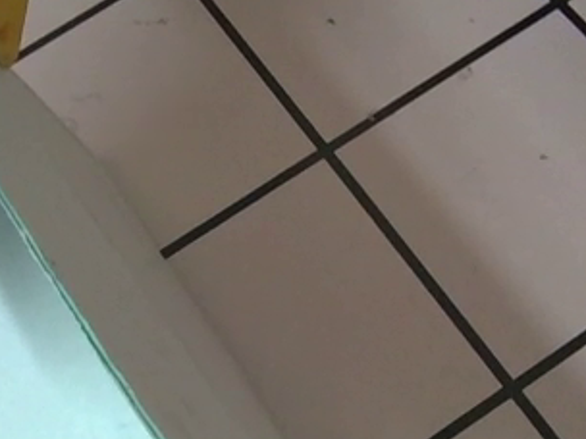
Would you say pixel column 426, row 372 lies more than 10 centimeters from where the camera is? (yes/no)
yes
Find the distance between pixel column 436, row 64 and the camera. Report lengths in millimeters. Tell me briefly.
The distance from the camera to pixel column 436, row 64 is 277 millimeters.
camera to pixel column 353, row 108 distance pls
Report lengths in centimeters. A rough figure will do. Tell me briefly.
The estimated depth of pixel column 353, row 108 from the camera is 27 centimeters.
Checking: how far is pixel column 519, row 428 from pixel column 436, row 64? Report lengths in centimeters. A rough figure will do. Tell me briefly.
From pixel column 519, row 428 to pixel column 436, row 64 it is 13 centimeters.
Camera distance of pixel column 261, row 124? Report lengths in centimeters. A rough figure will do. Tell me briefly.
From the lens, pixel column 261, row 124 is about 27 centimeters away.
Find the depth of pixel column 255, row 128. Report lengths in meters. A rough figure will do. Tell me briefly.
Pixel column 255, row 128 has a depth from the camera of 0.27 meters.
